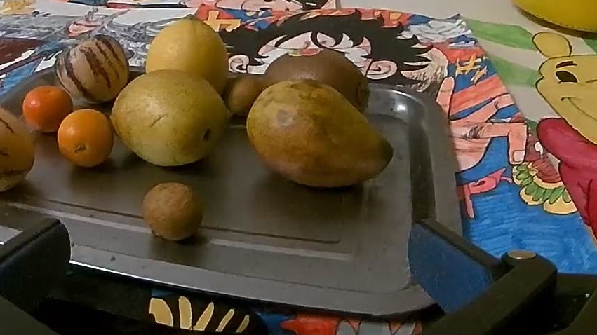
Q: I'm wondering whether the small round olive-brown fruit located at (172, 207) is less wide than 10 mm. Answer yes or no.
A: no
Q: Tell me the distance between the small round olive-brown fruit located at (172, 207) and the metal tray located at (273, 239). (Unit: mm) Reply in plain English.
A: Somewhere around 51 mm.
